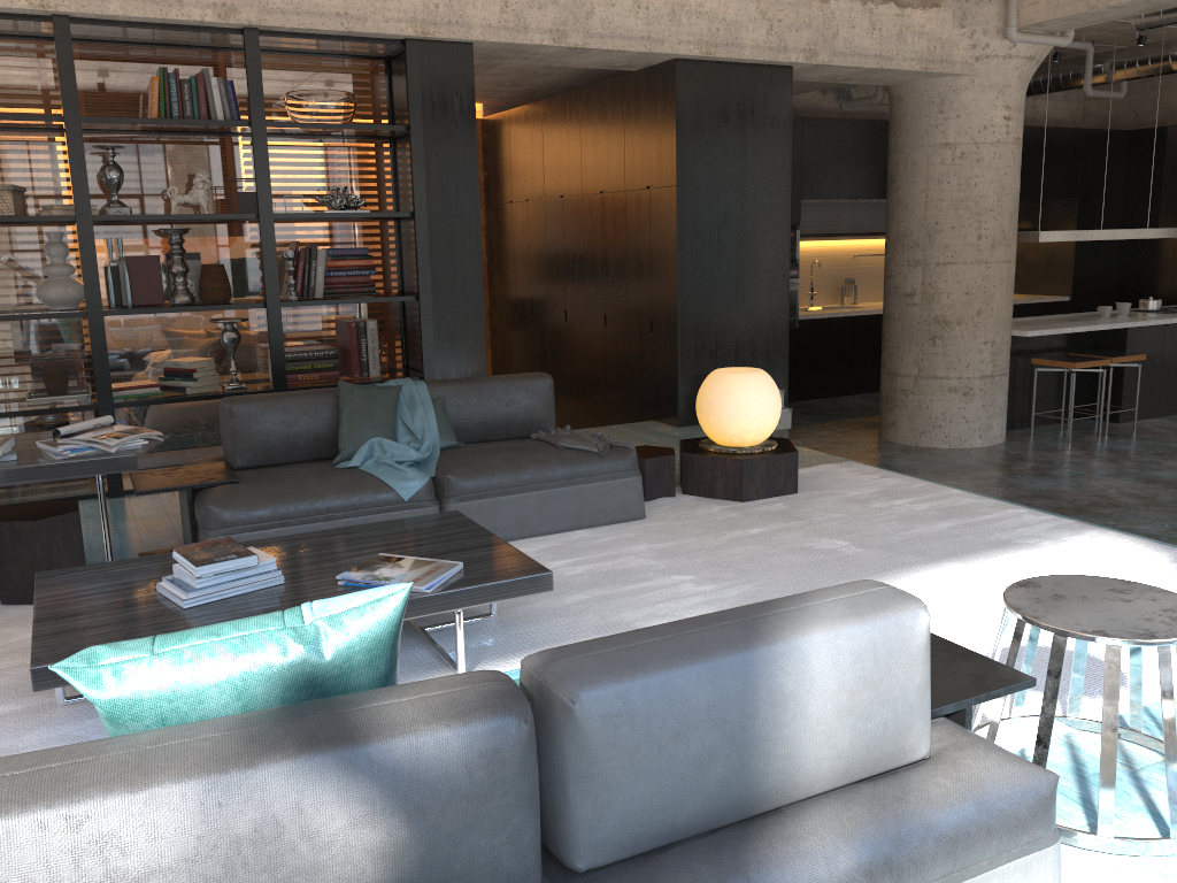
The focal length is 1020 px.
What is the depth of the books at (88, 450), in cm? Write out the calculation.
Endpoints: (37, 446), (148, 443)
Real size ≈ 45.9 cm
Size in pixels = √((148 − 37)² + (446 − 443)²) = 111 px
Distance = focal length × real size ÷ size in pixels = 1020 × 45.9 ÷ 111 = 421.8 cm
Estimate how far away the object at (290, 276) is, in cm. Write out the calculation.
Endpoints: (292, 243), (291, 301)
Real size ≈ 35.4 cm
Size in pixels = √((292 − 291)² + (301 − 243)²) = 58 px
Distance = focal length × real size ÷ size in pixels = 1020 × 35.4 ÷ 58 = 622.6 cm
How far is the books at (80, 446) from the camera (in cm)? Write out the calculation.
Endpoints: (36, 444), (147, 443)
Real size ≈ 45.6 cm
Size in pixels = √((147 − 36)² + (444 − 443)²) = 111 px
Distance = focal length × real size ÷ size in pixels = 1020 × 45.6 ÷ 111 = 419.0 cm
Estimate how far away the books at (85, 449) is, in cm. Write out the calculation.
Endpoints: (38, 448), (150, 440)
Real size ≈ 46.0 cm
Size in pixels = √((150 − 38)² + (448 − 440)²) = 112 px
Distance = focal length × real size ÷ size in pixels = 1020 × 46.0 ÷ 112 = 418.9 cm
